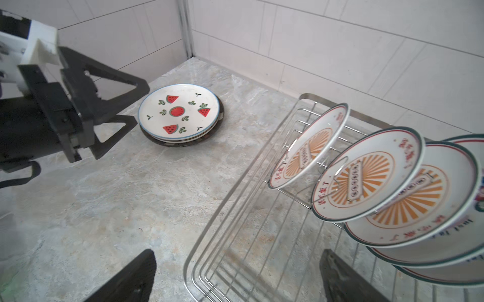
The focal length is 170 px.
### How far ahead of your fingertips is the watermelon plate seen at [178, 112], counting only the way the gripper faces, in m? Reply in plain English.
Looks like 0.405 metres.

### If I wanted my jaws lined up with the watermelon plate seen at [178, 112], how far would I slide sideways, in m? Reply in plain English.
Probably 0.142 metres left.

